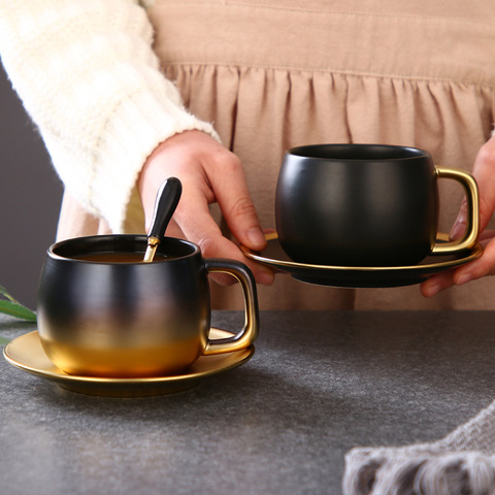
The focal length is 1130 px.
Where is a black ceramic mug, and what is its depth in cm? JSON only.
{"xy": [134, 305], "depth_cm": 64.0}
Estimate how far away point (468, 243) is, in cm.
79.8
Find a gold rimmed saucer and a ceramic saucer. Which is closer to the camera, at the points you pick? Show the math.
Gold rimmed saucer: at (121, 388), depth: about 65.3 cm
Ceramic saucer: at (357, 271), depth: about 73.2 cm
Comparison: 65.3 < 73.2
Closer to the camera: gold rimmed saucer
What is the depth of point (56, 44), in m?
0.91
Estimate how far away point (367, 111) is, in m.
0.98
